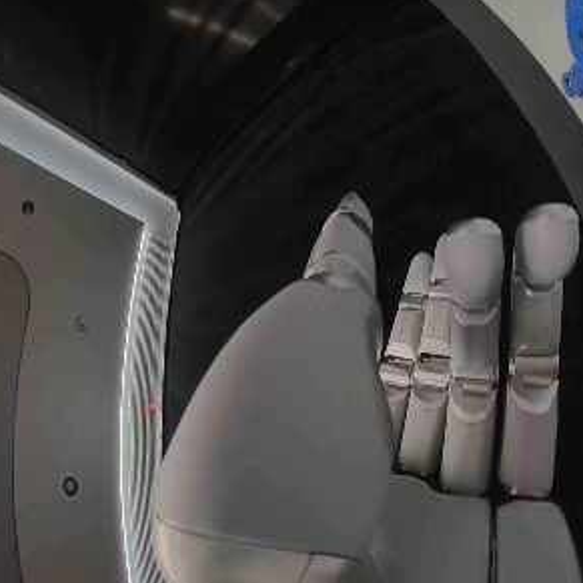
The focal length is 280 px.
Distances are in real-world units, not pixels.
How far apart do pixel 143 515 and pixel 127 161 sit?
52.86 inches

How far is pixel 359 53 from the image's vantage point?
28.23 inches

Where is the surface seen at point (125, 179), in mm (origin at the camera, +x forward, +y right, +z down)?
(1245, -863, -456)

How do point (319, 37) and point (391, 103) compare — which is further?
point (319, 37)

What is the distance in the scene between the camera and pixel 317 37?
0.85 metres

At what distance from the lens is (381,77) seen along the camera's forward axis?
631 mm

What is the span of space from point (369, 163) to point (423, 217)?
19.2 cm

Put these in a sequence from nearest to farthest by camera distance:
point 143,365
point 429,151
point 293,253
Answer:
point 429,151 < point 293,253 < point 143,365

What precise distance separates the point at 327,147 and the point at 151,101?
2.779ft

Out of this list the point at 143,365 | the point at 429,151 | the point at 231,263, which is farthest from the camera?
the point at 143,365

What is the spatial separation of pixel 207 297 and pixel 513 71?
1.03 metres

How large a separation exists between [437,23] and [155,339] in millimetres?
1464

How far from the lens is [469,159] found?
0.42m

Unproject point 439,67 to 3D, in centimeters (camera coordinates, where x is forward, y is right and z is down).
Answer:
(50.7, 33.2, -44.3)

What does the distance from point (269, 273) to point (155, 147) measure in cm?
90.4

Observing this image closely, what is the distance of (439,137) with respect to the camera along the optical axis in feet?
1.57

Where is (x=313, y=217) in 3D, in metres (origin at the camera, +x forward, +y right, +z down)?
(0.701, 0.055, -0.155)

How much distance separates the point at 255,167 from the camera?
3.172 ft

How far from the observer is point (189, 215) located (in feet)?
4.42

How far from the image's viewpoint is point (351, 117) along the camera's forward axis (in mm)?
678

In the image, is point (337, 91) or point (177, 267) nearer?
point (337, 91)

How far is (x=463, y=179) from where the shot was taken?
42.7 cm

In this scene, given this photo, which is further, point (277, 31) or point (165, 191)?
point (165, 191)
